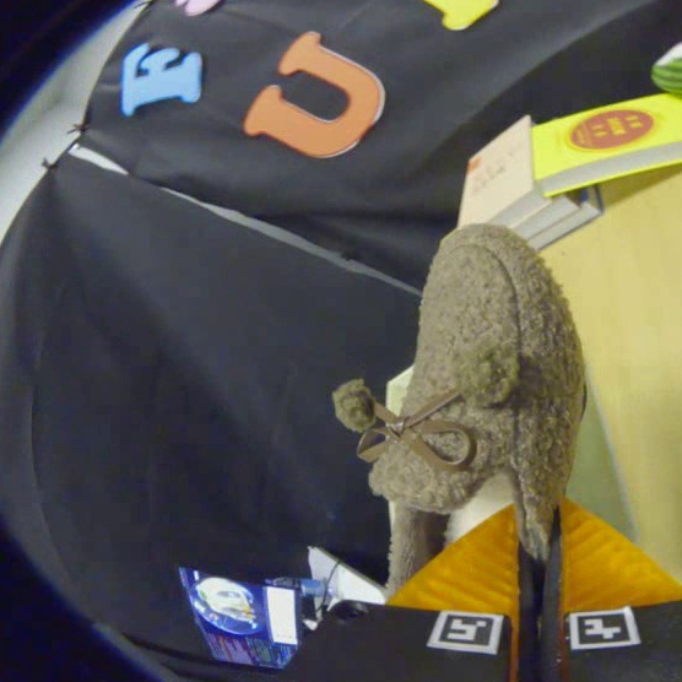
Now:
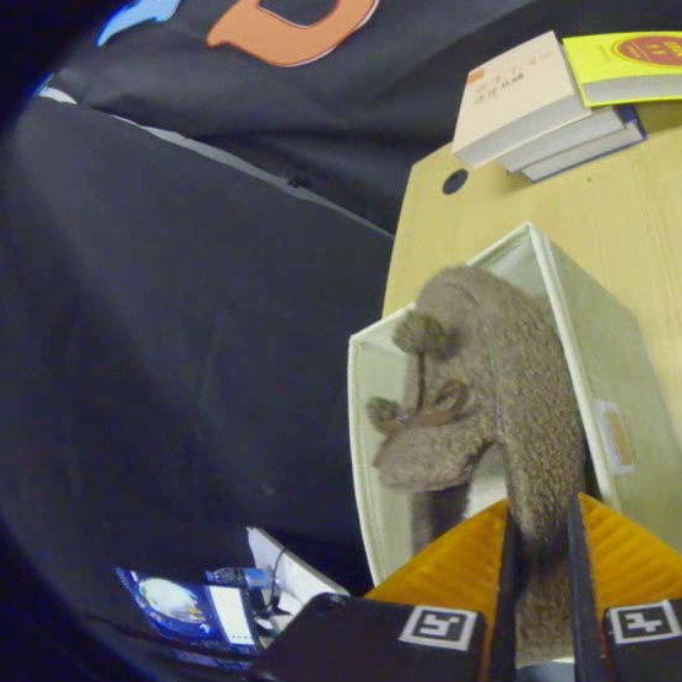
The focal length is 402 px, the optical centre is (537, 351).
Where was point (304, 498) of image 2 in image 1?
[361, 523]
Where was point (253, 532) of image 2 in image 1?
[313, 550]
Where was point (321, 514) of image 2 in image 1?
[378, 538]
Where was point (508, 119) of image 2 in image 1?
[496, 210]
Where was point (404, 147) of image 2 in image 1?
[435, 224]
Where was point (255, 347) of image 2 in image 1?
[322, 395]
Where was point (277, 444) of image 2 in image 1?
[341, 476]
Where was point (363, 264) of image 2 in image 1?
[413, 323]
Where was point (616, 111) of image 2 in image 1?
[570, 196]
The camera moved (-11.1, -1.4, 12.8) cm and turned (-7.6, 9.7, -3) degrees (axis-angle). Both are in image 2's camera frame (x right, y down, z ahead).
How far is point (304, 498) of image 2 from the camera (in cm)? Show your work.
Match in image 1: (361, 523)
Lens distortion: too large to triangulate
Depth by eye ≈ 83.9 cm
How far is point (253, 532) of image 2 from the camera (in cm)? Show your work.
Match in image 1: (313, 550)
Lens distortion: too large to triangulate
Depth by eye ≈ 70.1 cm
